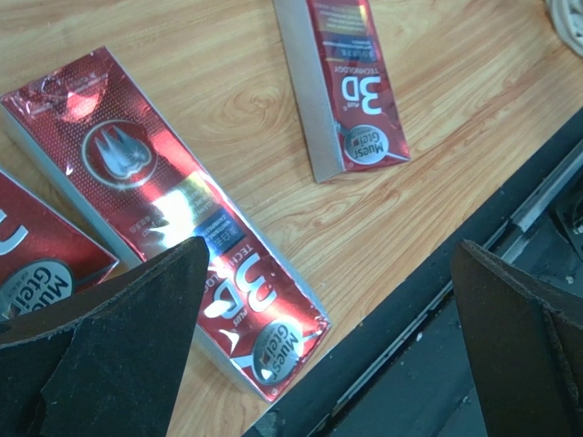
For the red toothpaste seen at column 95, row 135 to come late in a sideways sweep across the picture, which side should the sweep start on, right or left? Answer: Right
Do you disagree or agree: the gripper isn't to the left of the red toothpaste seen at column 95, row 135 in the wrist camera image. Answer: Agree
